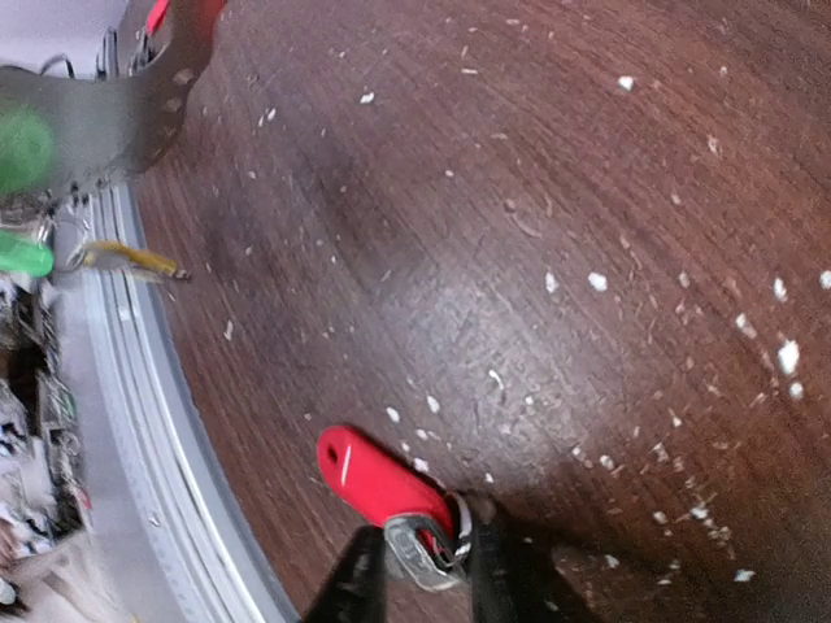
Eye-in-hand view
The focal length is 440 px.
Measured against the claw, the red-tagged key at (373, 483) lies left.
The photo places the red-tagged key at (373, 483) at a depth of 0.11 m.
